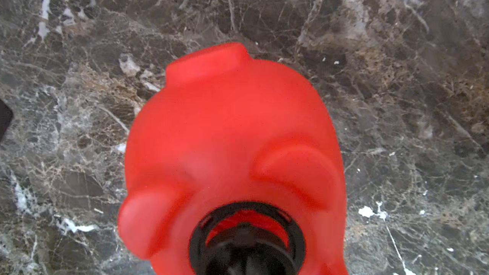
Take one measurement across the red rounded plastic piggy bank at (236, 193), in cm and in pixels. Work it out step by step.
Real size: about 7.8 cm
Opposite edges: (120, 209), (344, 180)
Apparent size = sqrt((344 - 120)^2 + (209 - 180)^2) = 226 px
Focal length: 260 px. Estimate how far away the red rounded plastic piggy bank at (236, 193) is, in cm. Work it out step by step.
Depth = focal length * real size / apparent size = 260 * 7.8 / 226 = 9.0 cm
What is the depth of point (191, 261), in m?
0.096
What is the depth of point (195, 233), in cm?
9.2
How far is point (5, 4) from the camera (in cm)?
18.8
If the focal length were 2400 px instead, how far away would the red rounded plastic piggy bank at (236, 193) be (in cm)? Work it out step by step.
Depth = focal length * real size / apparent size = 2400 * 7.8 / 226 = 82.8 cm
